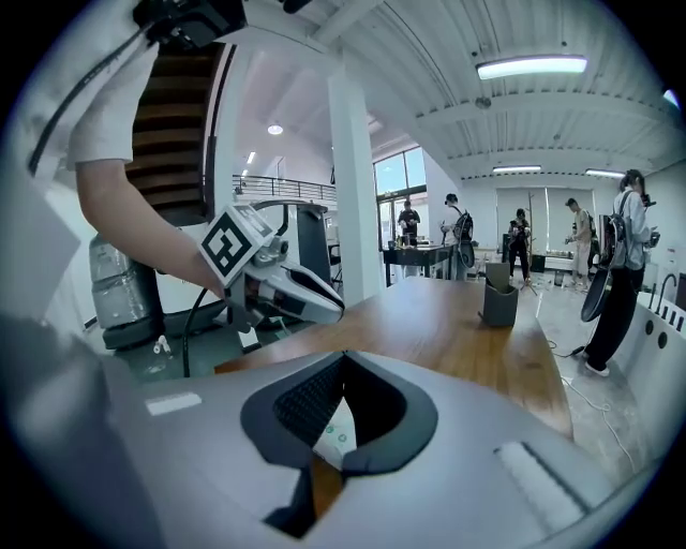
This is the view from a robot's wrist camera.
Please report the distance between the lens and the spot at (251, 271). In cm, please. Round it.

Approximately 16 cm.

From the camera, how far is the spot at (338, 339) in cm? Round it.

Approximately 39 cm.

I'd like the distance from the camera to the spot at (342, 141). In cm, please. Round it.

Approximately 107 cm.

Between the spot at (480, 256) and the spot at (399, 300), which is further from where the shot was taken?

The spot at (480, 256).

